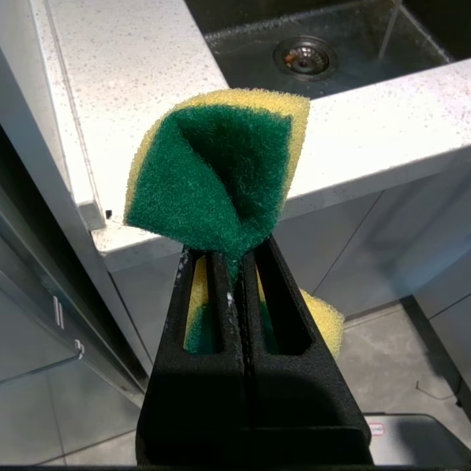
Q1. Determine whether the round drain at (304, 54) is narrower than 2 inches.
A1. no

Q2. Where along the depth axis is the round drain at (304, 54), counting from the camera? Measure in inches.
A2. 31.2 inches

